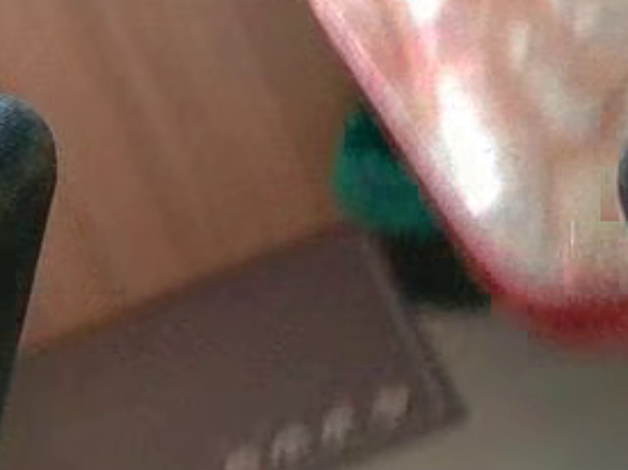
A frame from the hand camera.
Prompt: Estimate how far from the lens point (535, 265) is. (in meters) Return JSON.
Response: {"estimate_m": 0.216}

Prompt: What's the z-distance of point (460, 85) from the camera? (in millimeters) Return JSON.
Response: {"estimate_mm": 295}

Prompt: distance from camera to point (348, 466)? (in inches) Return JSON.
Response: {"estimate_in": 43.5}

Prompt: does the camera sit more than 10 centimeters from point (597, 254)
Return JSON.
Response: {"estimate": true}

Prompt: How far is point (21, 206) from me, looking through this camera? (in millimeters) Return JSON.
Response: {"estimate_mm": 91}

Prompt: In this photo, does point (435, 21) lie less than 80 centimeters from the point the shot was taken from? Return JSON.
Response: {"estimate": true}

